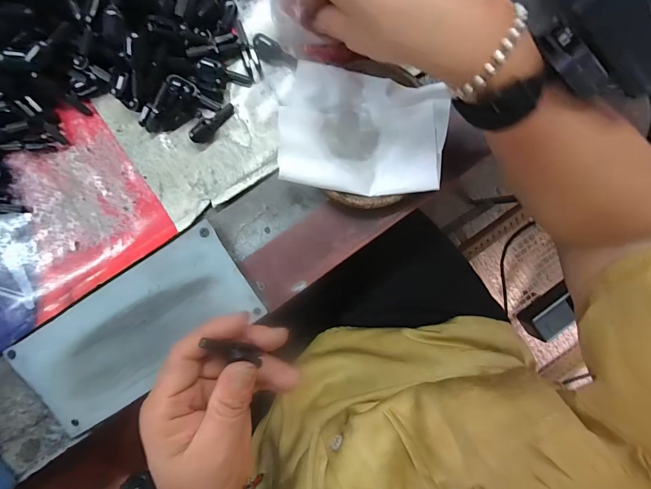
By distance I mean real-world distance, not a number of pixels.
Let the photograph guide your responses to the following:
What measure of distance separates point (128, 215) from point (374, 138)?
8.51 inches

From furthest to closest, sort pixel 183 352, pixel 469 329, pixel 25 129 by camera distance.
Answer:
1. pixel 469 329
2. pixel 25 129
3. pixel 183 352

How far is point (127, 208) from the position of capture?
29.6 cm

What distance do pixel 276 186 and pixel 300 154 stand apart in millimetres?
39

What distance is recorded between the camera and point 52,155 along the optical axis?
0.957 feet

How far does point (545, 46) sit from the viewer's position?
0.197 metres

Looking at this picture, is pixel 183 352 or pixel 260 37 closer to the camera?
pixel 183 352

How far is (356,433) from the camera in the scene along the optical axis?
0.286 meters

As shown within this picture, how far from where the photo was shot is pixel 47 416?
0.307 m

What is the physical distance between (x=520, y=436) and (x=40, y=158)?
406 millimetres

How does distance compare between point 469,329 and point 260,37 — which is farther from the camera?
point 469,329

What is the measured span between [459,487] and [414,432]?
46 millimetres

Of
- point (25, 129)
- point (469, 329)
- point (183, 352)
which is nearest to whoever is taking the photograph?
point (183, 352)

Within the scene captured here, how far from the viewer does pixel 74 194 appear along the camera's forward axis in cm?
29.4

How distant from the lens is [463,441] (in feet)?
0.772

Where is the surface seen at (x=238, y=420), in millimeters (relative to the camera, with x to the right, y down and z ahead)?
(-51, 103, 206)

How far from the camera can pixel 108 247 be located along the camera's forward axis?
0.975 ft

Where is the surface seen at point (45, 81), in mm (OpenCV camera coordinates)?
(-215, -126, 272)

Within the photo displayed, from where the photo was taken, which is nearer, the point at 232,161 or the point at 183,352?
the point at 183,352

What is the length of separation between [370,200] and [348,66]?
0.108 m

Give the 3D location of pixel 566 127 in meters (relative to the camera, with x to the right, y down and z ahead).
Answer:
(0.143, -0.070, 0.210)

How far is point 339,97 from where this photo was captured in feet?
0.940

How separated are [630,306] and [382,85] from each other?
22.9cm
